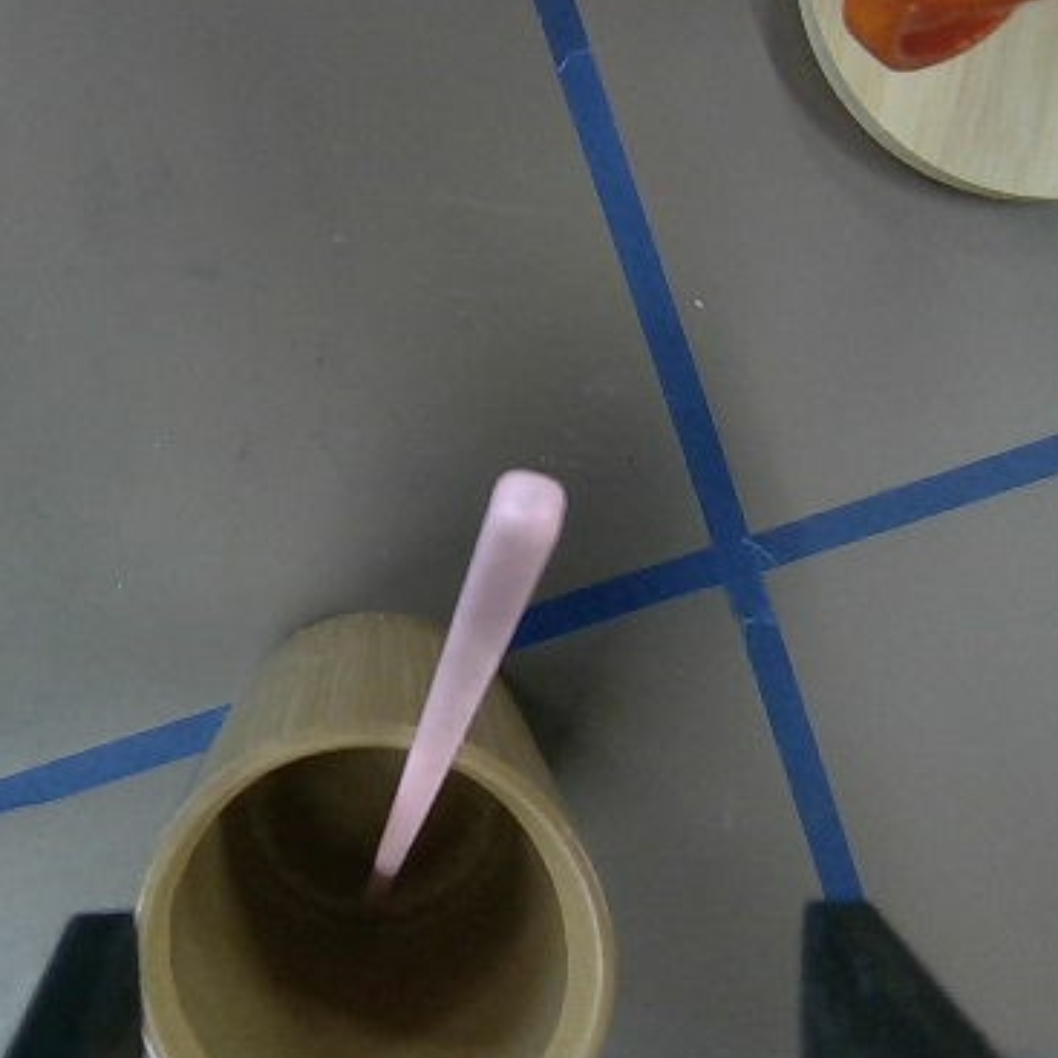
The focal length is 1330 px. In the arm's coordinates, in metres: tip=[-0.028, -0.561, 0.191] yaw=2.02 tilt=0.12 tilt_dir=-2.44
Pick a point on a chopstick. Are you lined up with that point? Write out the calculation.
Chopstick: pixel (459, 678)
Spot straight below the gripper: (438, 708)
Offset right in the picture ≈ 0.001 m
Offset up in the picture ≈ 0.032 m
Picture right, in the arm's axes = (cos(yaw), sin(yaw)) = (cos(2.02), sin(2.02)) = (-0.434, 0.901)
Picture up, in the arm's axes = (-sin(yaw), cos(yaw)) = (-0.901, -0.434)
Move = offset right * picture right + offset up * picture up = 0.001 * (-0.434, 0.901) + 0.032 * (-0.901, -0.434) = (-0.029, -0.013) m
New position = tip + move = (-0.028, -0.561) + (-0.029, -0.013) = (-0.057, -0.574) m
Length of the move = sqrt((-0.029)^2 + (-0.013)^2) = 0.032 m
Lined up (within 0.02 m)? 0.032 >= 0.02, so no
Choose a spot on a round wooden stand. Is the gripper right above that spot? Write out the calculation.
Round wooden stand: pixel (1042, 96)
Spot straight below the gripper: (438, 708)
Offset right in the picture ≈ 0.152 m
Offset up in the picture ≈ 0.151 m
Picture right, in the arm's axes = (cos(yaw), sin(yaw)) = (cos(2.02), sin(2.02)) = (-0.434, 0.901)
Picture up, in the arm's axes = (-sin(yaw), cos(yaw)) = (-0.901, -0.434)
Move = offset right * picture right + offset up * picture up = 0.152 * (-0.434, 0.901) + 0.151 * (-0.901, -0.434) = (-0.202, 0.071) m
New position = tip + move = (-0.028, -0.561) + (-0.202, 0.071) = (-0.230, -0.490) m
Length of the move = sqrt((-0.202)^2 + 0.071^2) = 0.214 m
Lined up (within 0.02 m)? 0.214 >= 0.02, so no
